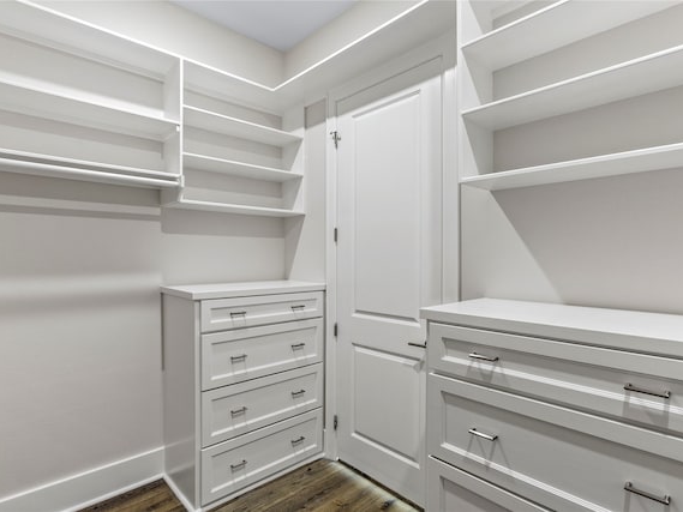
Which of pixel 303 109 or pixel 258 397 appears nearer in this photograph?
pixel 258 397

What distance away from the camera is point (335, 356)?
7.66ft

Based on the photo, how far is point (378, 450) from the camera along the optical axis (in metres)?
2.08

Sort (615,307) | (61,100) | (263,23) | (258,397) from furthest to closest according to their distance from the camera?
(263,23), (258,397), (61,100), (615,307)

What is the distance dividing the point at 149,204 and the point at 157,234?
0.17 meters

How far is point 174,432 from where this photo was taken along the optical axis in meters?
2.08

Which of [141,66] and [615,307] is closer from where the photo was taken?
[615,307]

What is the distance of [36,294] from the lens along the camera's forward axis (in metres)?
1.83

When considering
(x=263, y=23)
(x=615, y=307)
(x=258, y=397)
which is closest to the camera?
(x=615, y=307)

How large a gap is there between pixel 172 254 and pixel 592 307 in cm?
212

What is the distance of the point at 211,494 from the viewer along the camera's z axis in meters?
1.88

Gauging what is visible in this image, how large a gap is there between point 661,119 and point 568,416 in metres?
1.03

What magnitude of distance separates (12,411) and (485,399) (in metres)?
2.09

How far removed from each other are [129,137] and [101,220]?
1.59 feet

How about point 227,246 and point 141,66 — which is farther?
point 227,246

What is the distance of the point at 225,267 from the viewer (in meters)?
2.46

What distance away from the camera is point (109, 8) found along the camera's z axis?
2.03 meters

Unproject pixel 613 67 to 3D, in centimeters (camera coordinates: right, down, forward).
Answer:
(80, -55, 111)

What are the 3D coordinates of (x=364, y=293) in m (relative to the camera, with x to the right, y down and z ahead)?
(0.13, 0.21, 2.17)

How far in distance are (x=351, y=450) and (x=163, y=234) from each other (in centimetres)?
168

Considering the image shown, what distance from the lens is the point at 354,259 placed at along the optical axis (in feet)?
7.29

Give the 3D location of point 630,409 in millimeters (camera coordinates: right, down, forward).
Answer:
(732, 389, 958)

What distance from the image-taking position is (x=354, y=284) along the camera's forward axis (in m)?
2.22
